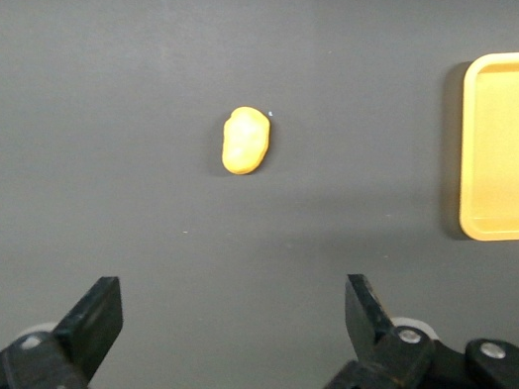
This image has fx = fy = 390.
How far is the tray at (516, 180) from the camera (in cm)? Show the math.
True size ≈ 26.4 cm
Opposite edges: (516, 53), (516, 239)
Size in the image = 239 − 53 = 186 px
Distance from the camera = focal length × true size / size in the image = 390 × 26.4 / 186 = 55.4 cm
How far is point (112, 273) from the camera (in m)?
0.60
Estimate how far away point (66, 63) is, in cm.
55.6
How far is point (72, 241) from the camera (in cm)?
59.3
